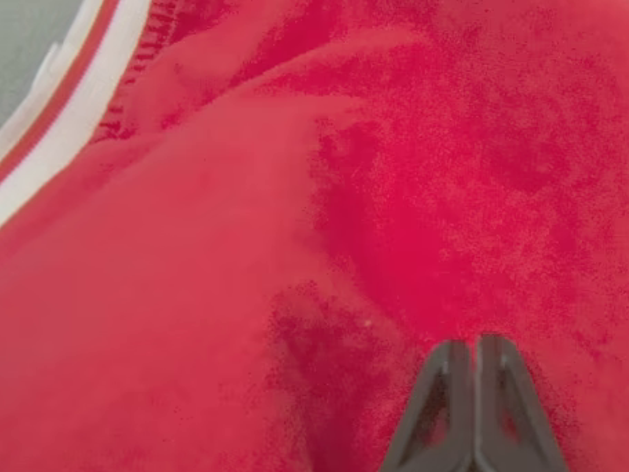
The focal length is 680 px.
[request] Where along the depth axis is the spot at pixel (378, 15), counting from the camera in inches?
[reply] It's about 6.0 in away.
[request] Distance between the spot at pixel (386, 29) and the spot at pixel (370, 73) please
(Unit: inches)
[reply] About 0.5 in apart.
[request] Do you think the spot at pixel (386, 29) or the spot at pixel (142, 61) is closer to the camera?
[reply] The spot at pixel (386, 29), I think.
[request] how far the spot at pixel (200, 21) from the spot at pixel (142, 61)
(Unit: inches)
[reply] Straight line: 0.7 in.
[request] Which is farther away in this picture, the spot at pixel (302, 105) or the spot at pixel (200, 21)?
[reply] That's the spot at pixel (200, 21).
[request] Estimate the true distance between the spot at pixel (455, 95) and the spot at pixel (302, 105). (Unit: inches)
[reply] Just about 1.2 in.
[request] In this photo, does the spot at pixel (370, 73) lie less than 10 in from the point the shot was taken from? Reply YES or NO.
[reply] YES.
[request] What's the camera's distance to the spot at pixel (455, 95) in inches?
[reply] 5.1 in from the camera.
